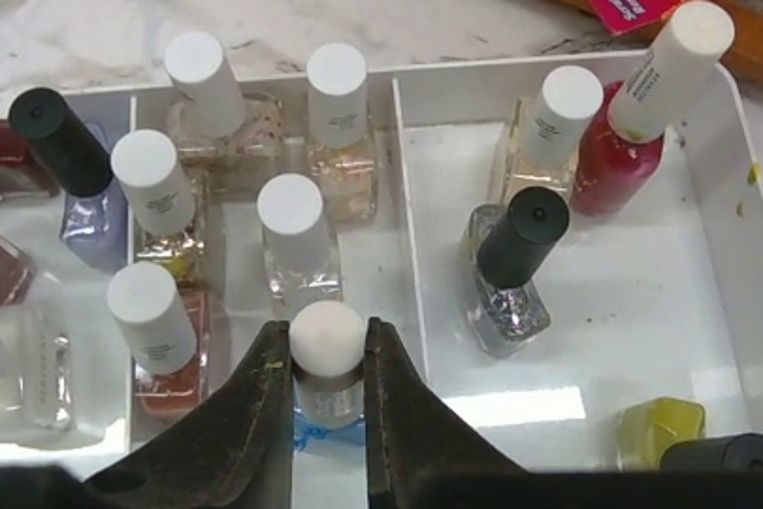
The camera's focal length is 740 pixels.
- What are the camera-frame x, y, z coordinates of the blue bottle, in centimetres? The axes are x right, y down, z forward.
= -7.4, -2.5, 18.5
